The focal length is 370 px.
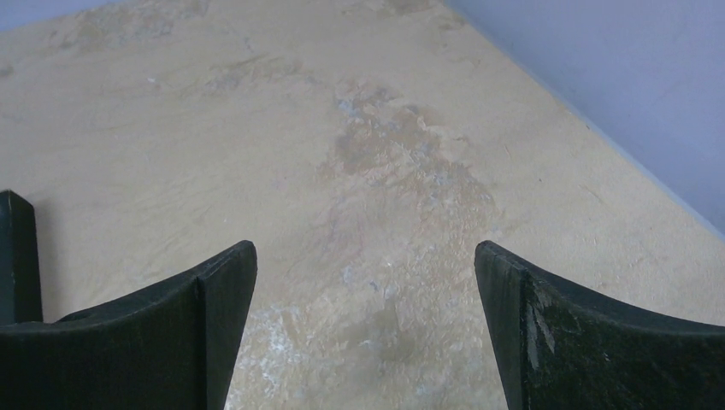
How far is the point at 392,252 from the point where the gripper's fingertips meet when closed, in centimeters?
8.1

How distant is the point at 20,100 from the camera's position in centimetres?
30.2

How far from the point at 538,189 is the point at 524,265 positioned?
0.16 meters

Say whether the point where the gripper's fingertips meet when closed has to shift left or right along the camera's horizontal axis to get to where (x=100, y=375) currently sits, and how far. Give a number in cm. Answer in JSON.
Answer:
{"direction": "left", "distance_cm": 4.5}

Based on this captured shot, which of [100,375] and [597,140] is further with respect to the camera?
[597,140]

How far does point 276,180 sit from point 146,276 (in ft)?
0.32

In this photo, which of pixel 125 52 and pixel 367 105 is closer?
pixel 367 105

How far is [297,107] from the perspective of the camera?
0.967 feet

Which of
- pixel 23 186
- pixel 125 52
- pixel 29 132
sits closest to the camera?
pixel 23 186

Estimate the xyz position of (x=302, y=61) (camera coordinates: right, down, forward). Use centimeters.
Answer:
(-5.9, -13.2, 32.5)

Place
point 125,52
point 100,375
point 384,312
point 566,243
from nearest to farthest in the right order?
point 100,375, point 384,312, point 566,243, point 125,52

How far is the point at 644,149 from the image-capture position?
286 mm

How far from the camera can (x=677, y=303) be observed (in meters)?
0.21

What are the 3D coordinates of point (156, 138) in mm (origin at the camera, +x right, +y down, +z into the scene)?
(-161, -55, 279)

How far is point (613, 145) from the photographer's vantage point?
0.27m

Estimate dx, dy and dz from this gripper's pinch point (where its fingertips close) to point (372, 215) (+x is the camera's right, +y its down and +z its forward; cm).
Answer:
(0.3, -1.2, 9.2)

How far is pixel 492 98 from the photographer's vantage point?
0.30 m

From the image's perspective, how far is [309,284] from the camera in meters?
0.22

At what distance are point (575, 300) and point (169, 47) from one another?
1.256 ft

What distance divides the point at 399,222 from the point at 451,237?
0.112 ft

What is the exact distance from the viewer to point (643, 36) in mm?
258

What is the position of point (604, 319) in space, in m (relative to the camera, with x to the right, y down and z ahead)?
(0.045, 0.021, 0.071)

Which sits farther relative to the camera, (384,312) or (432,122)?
(432,122)

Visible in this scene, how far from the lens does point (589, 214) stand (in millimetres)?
242

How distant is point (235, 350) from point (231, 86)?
248 mm

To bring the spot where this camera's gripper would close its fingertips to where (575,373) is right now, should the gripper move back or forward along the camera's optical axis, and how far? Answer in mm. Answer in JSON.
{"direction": "back", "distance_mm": 72}

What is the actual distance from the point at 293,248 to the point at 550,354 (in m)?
0.17
